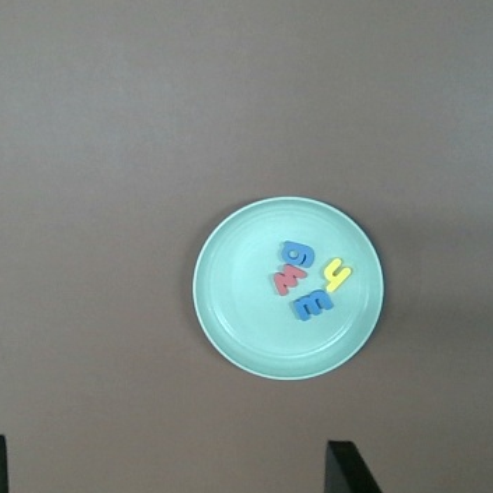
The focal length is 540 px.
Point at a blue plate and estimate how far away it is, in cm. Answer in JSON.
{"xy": [278, 323], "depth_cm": 60.4}
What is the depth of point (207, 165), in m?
0.59
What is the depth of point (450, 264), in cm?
57.5
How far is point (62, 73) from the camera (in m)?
0.59
